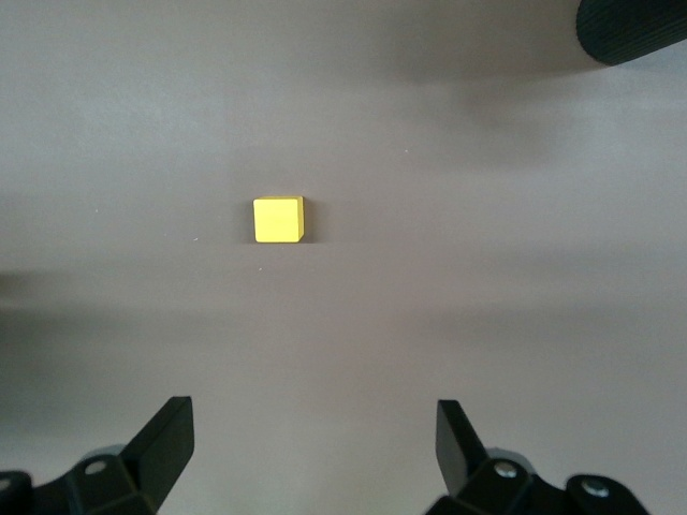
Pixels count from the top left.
Comparing the point at (257,481) and the block @ (278,218), the smaller distance from the camera belongs to the block @ (278,218).
The distance from the camera to the point at (142,187) comes out to 20.4 in.
From the viewpoint of this photo, the point at (131,118) is 19.7 in away.
Along the camera's viewing axis, the point at (377,182) is 20.0 in out.
distance from the point at (257,481) to the point at (565,197) is roughly 22.7 in
